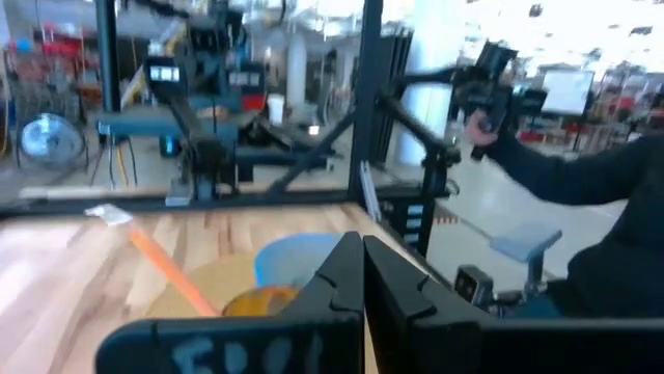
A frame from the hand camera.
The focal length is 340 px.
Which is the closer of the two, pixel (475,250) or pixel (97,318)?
When pixel (475,250) and pixel (97,318) are compared by distance to the camera, the closer is pixel (97,318).
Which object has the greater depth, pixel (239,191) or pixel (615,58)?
Given pixel (239,191) and pixel (615,58), the farther one from the lens is pixel (615,58).
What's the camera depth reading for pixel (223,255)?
From where the picture was taken, pixel (223,255) is about 45.6 centimetres away.
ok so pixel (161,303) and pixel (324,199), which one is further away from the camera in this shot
Of pixel (161,303) and pixel (324,199), the one sitting further away is pixel (324,199).
